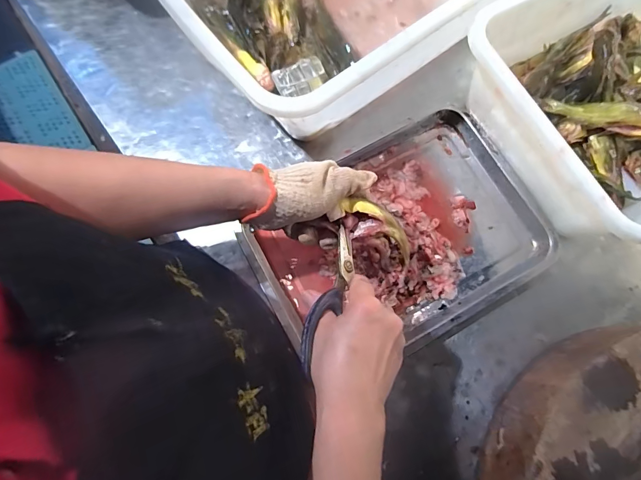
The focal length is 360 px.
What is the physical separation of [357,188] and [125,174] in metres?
0.194

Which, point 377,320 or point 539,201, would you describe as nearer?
point 377,320

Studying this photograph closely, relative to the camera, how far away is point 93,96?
0.533m

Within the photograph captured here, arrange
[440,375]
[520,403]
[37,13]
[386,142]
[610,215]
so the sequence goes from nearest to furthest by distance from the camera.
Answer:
[610,215] < [520,403] < [440,375] < [386,142] < [37,13]

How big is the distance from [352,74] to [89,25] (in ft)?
1.448

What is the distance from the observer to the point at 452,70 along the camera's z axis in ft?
1.645

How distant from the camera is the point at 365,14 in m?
0.526

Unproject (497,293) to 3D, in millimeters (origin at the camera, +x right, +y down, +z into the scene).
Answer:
(212, 64, 411)

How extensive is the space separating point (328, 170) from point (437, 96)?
0.264 meters

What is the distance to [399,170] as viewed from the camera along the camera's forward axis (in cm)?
47.6

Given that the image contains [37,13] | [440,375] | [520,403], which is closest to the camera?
[520,403]

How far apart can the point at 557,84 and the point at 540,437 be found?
426mm

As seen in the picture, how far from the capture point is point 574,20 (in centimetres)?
44.3

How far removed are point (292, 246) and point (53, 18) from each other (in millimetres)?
492

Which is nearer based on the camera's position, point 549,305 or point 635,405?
point 635,405

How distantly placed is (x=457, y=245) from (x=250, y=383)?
1.007 ft

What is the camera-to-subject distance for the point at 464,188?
468 mm

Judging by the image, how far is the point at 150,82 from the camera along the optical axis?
53.3 cm

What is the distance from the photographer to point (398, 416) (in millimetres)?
408

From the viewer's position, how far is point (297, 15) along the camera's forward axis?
20.49 inches

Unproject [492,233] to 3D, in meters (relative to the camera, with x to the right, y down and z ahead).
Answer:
(0.226, -0.009, 0.451)

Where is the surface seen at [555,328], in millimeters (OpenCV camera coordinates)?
(292, 110, 421)

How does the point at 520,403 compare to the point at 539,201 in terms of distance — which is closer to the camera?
the point at 520,403
